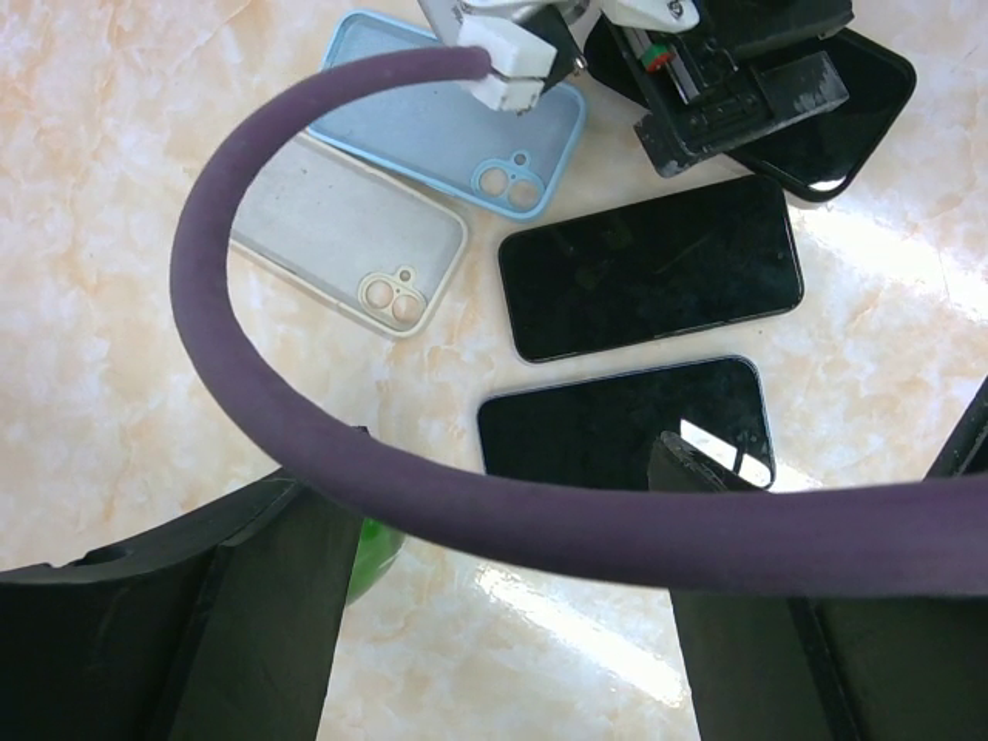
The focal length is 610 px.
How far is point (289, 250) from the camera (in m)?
0.352
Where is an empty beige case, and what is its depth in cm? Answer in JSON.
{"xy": [332, 226], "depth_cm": 34.6}
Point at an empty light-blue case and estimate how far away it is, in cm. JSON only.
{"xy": [417, 110], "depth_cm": 33.4}
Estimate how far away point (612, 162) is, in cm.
31.9
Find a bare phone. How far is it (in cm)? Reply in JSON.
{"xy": [618, 425], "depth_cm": 31.2}
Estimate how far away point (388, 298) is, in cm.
34.1
